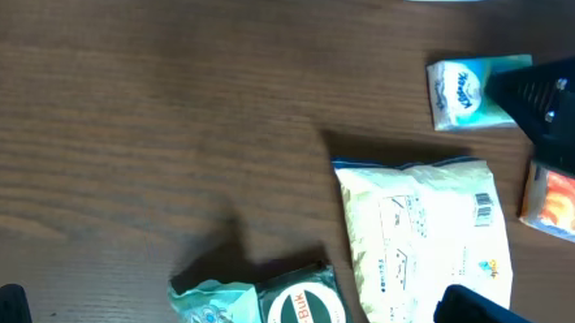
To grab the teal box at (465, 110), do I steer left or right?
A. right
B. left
A. right
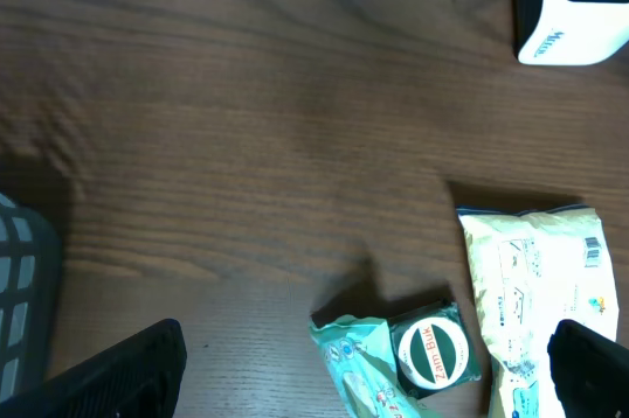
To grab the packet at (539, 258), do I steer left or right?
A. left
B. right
B. right
